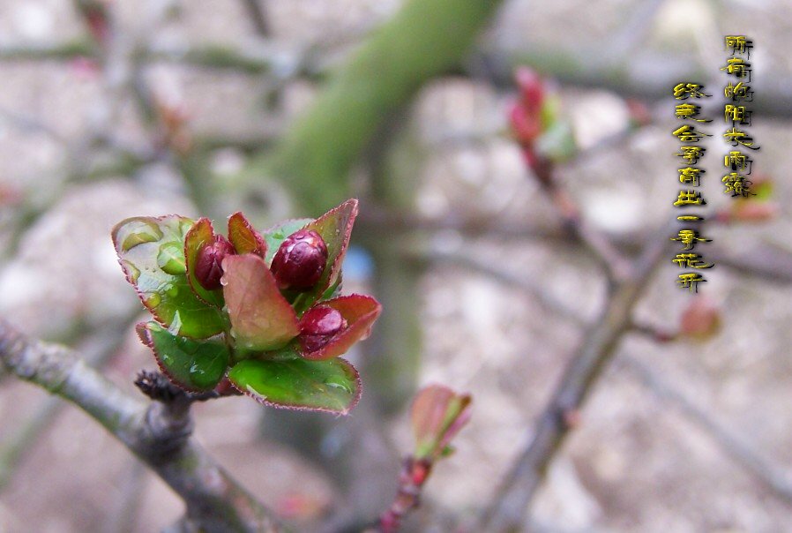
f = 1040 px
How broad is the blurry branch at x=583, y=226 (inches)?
0.2 inches
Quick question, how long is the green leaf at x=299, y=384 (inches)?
0.7 inches
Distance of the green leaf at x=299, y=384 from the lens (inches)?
5.7 inches
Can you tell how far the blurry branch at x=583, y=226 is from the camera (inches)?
10.7 inches
